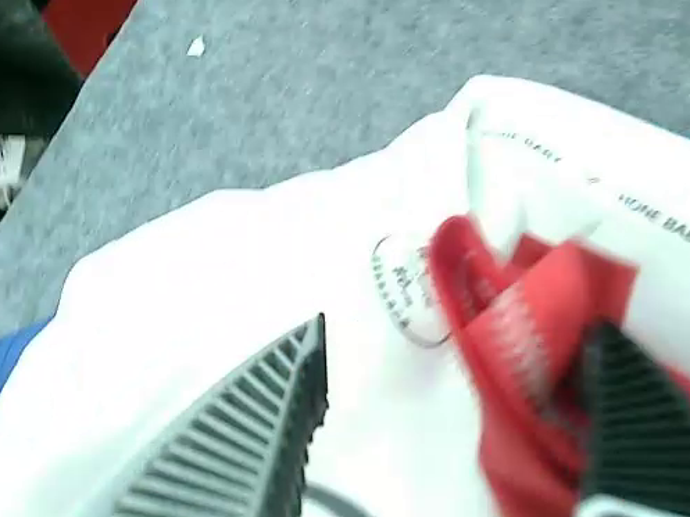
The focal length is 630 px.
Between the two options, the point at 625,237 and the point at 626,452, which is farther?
the point at 625,237

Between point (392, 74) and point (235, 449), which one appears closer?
point (235, 449)

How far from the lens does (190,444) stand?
3.73 inches

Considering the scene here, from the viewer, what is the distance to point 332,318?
0.531ft

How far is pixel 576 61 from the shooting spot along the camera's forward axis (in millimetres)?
229

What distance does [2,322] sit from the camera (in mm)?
298

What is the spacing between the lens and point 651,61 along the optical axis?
0.219 meters

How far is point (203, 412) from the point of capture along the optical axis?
101 millimetres

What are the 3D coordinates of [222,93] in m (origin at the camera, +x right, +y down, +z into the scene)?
(-0.055, -0.075, 0.284)

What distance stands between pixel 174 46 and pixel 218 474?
0.257 metres

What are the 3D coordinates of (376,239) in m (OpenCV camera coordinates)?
(0.009, -0.005, 0.174)

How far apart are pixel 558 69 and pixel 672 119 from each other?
4.5 centimetres

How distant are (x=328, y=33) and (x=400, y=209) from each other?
0.125 m

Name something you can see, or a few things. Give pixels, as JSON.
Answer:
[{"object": "white shirt", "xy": [215, 302]}]

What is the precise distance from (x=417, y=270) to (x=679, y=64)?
132 mm

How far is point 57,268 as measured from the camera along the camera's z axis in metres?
0.294

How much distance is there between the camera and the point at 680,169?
164 mm

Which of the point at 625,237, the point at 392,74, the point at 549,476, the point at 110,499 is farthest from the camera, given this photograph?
the point at 392,74
